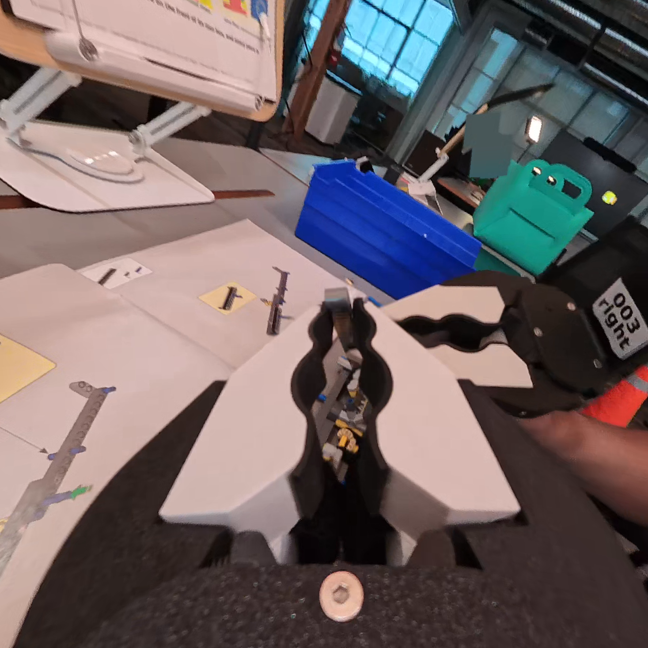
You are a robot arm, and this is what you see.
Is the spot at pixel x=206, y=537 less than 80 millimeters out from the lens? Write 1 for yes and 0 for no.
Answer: 1
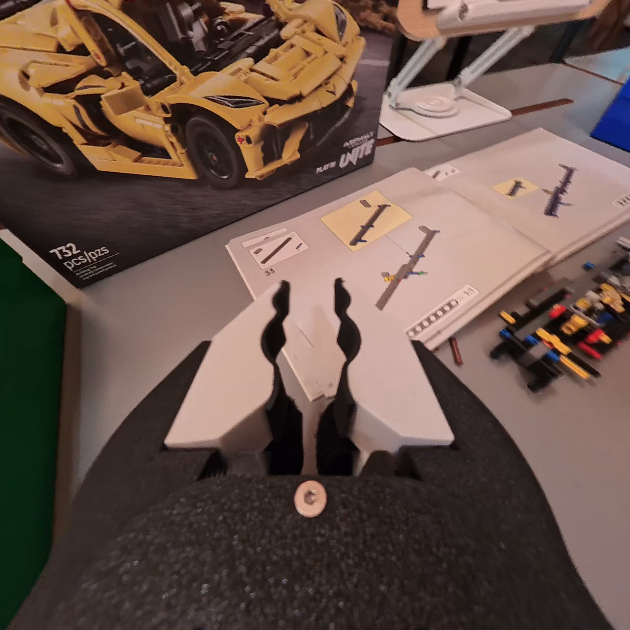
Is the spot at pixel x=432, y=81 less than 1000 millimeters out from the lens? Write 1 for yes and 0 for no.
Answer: 0
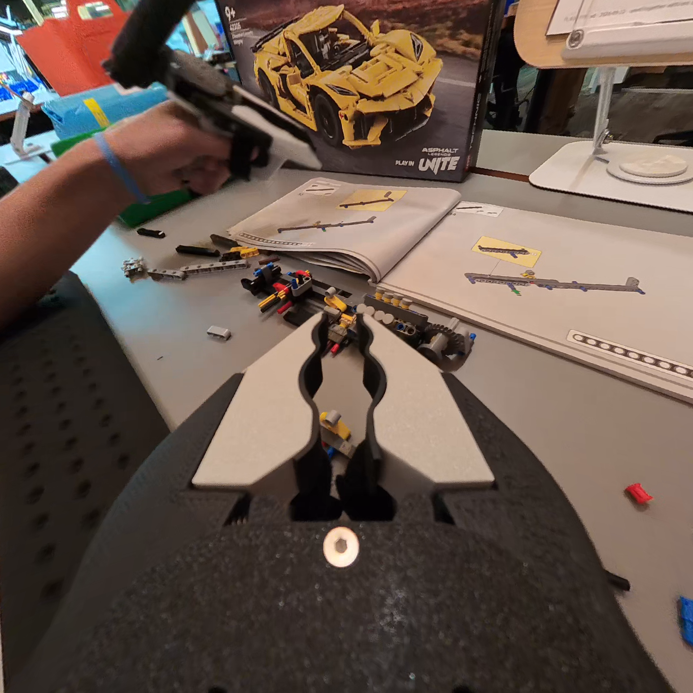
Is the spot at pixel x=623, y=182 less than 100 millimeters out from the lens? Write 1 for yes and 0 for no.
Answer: 0
